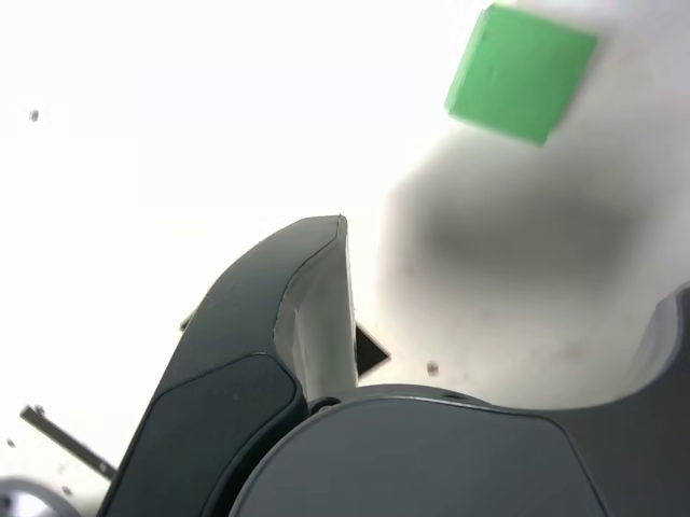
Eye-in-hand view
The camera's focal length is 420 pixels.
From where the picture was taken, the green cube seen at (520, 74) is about 6.2 in away.
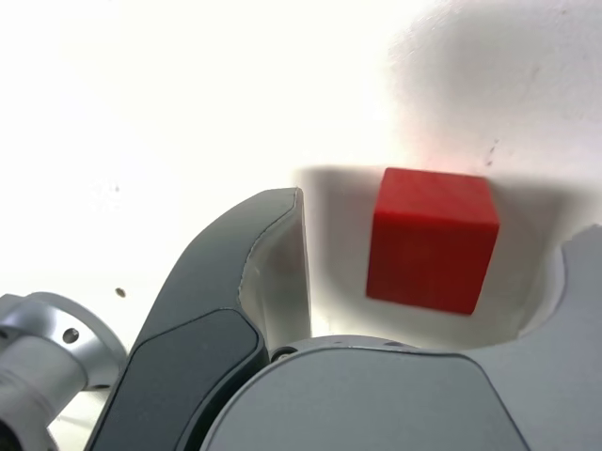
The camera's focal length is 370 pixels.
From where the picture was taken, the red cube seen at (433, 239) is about 4.8 in away.
